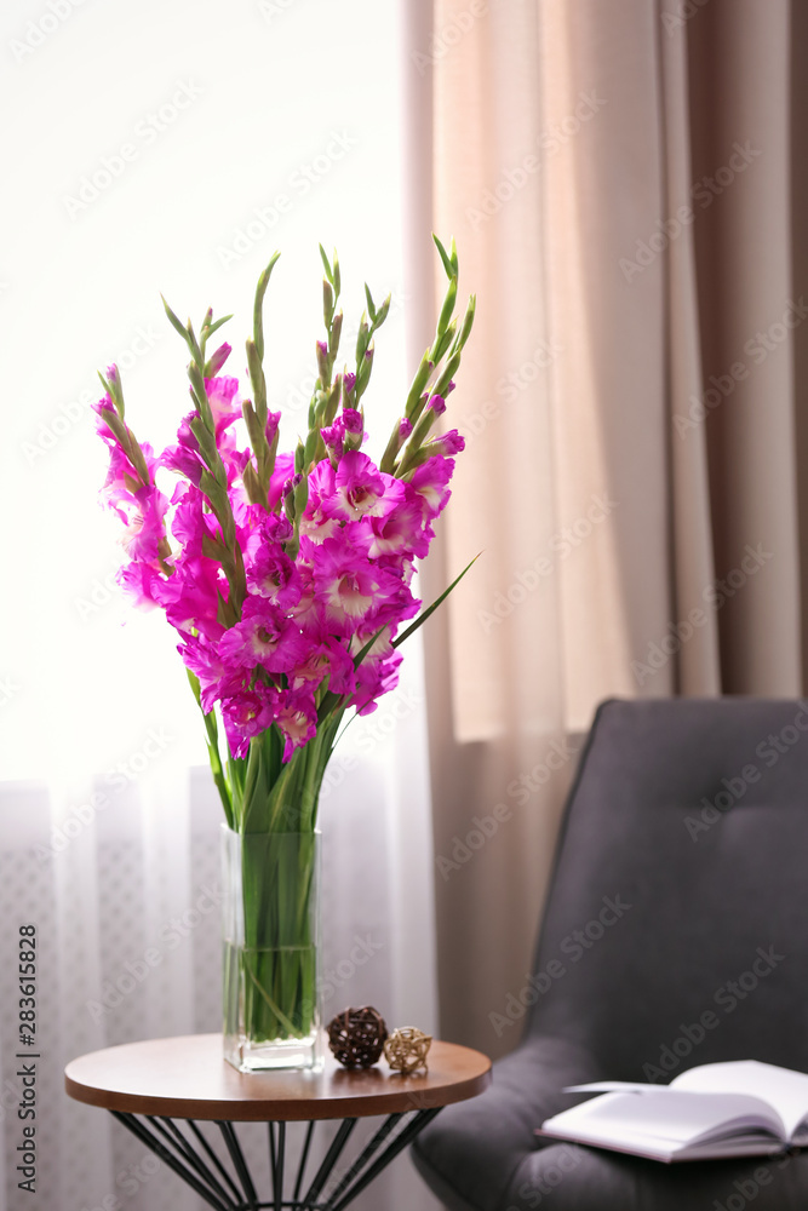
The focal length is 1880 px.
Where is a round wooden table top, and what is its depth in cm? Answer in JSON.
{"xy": [264, 1092], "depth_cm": 187.0}
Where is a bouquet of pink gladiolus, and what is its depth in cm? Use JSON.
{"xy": [285, 545], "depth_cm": 190.1}
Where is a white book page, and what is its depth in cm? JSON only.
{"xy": [668, 1118], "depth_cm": 204.6}
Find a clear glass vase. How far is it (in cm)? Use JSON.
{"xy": [270, 948], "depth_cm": 195.0}
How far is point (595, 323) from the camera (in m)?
2.873
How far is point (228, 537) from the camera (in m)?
1.916
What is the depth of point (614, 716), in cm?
259.9
